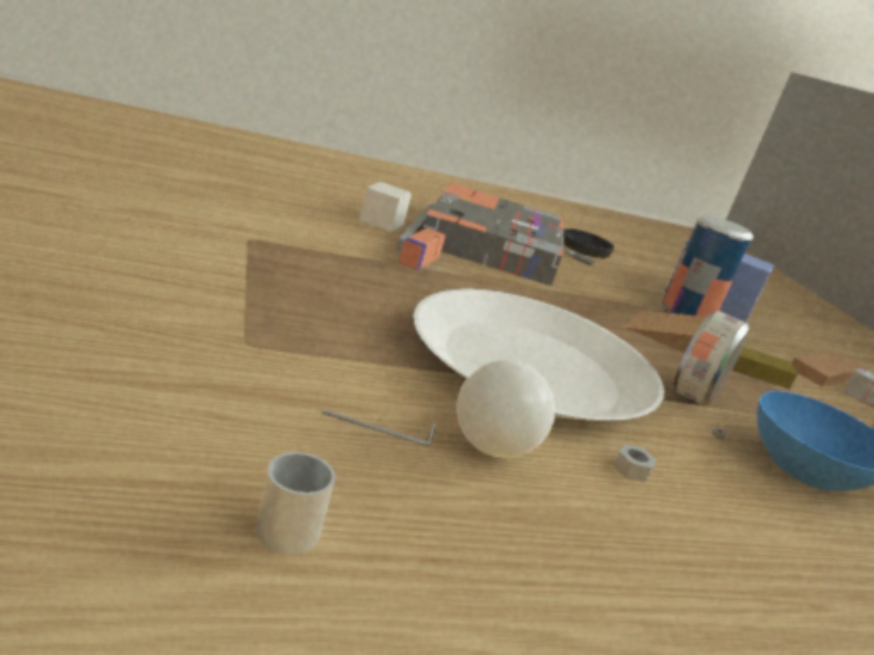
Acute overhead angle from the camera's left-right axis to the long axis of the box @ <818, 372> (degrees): 36
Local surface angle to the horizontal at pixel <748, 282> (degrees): 90
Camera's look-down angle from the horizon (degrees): 24
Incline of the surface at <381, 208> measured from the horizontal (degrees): 90
